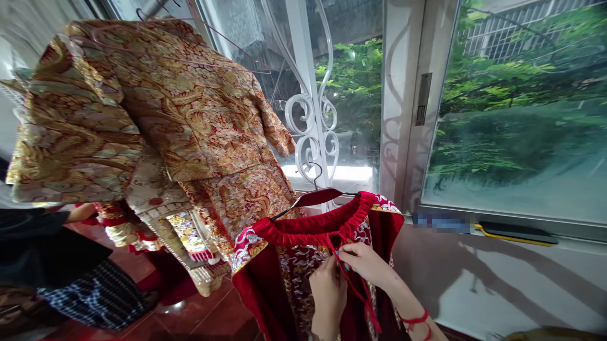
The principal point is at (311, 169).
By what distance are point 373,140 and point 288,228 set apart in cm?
50.9

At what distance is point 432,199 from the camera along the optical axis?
0.62 m

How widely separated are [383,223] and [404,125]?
1.384 feet

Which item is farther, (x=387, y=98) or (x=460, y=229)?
(x=460, y=229)

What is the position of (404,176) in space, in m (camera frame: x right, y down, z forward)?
(0.369, 0.038, 0.605)

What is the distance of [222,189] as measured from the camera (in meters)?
0.47

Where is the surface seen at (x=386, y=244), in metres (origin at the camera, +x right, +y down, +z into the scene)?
(0.231, 0.310, 0.470)

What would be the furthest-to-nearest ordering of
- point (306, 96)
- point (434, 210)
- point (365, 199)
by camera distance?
point (434, 210), point (365, 199), point (306, 96)

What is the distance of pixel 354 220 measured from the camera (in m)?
0.36

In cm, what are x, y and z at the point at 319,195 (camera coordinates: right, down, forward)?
(1.5, 7.8, 33.6)

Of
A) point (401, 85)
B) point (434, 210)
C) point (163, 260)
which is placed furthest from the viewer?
point (163, 260)

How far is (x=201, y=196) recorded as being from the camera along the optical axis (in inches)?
17.58

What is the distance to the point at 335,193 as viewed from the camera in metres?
0.35

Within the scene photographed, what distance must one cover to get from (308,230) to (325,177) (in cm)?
18.2

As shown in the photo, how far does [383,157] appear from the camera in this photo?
60.1 centimetres

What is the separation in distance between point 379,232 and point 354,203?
0.15m

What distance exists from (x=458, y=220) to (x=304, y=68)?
100.9 cm

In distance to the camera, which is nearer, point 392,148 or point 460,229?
point 392,148

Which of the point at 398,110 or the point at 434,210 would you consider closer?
the point at 398,110

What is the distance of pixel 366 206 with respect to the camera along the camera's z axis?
38.2cm

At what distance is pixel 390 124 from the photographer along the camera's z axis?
20.69 inches

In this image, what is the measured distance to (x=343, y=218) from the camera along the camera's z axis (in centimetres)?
40.2

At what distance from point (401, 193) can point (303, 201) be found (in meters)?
0.51
